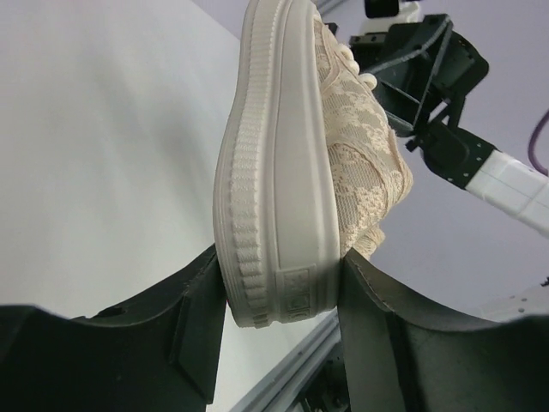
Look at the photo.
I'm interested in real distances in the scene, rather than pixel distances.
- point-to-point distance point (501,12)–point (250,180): 84.7 centimetres.
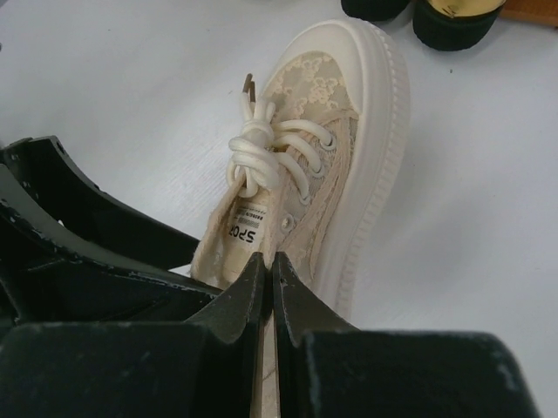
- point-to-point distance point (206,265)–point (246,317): 9.7 centimetres.
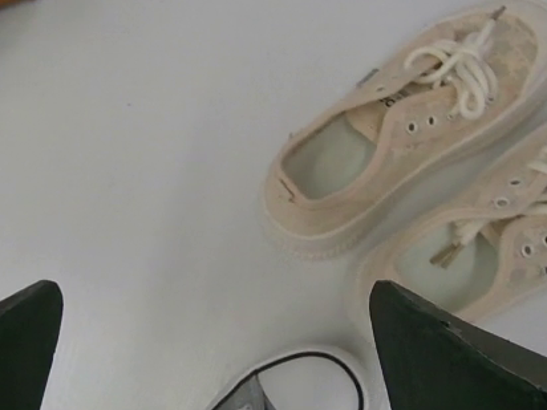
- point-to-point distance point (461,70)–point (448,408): 26.1 centimetres.
